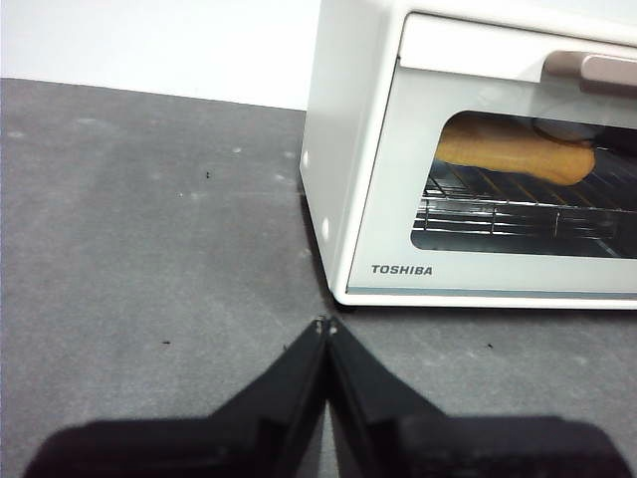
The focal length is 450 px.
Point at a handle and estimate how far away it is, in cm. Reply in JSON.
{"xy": [600, 74], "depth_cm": 20.4}
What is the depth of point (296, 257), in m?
0.38
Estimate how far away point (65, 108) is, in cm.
59.5
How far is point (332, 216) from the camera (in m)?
0.30
